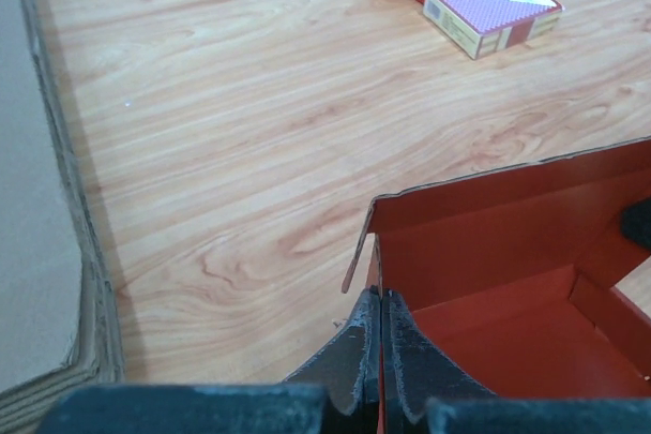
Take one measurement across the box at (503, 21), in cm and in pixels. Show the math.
Real size ≈ 10.1 cm
Opposite edges: (433, 21), (555, 21)
Size in pixels = 555 - 433 = 122 px
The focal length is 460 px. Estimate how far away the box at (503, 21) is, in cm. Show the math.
Depth = focal length * real size / size in pixels = 460 * 10.1 / 122 = 38.1 cm
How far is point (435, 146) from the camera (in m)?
0.298
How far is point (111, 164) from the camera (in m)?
0.261
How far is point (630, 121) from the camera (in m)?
0.336
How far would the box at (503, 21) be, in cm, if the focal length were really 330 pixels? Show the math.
Depth = focal length * real size / size in pixels = 330 * 10.1 / 122 = 27.3 cm
